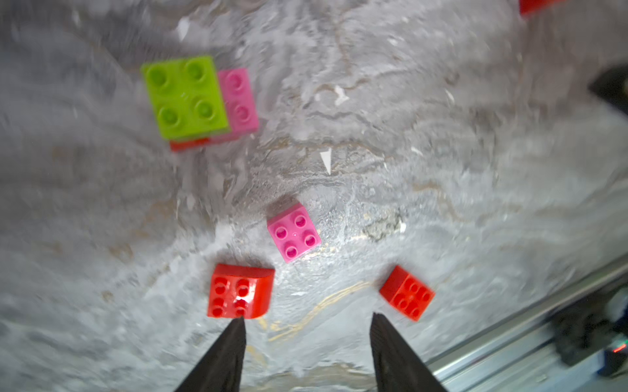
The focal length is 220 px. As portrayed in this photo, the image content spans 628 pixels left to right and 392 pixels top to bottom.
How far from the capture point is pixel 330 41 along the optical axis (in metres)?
0.168

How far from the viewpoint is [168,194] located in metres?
0.162

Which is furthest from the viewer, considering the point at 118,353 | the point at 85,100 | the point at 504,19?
the point at 504,19

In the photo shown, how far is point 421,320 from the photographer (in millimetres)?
220

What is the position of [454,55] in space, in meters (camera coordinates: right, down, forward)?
(0.126, -0.117, 0.188)

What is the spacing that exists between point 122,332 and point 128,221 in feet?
0.268

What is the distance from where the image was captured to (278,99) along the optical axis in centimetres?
16.7

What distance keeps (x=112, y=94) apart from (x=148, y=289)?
132 mm

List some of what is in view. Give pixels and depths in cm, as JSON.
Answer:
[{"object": "red curved lego", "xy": [239, 291], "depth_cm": 15.9}, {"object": "lime green brick", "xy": [185, 96], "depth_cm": 10.5}, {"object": "pink brick", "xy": [293, 232], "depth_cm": 16.4}]

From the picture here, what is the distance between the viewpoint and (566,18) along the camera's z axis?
0.204 meters

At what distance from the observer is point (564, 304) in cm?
25.2

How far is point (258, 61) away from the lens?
6.34 inches

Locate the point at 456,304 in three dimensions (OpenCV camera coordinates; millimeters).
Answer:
(152, 99, 225)

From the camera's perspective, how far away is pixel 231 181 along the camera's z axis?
16.9 cm

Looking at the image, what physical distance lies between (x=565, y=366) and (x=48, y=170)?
547 millimetres

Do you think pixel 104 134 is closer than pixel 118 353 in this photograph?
Yes

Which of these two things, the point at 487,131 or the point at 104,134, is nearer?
the point at 104,134

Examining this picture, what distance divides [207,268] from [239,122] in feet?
0.363
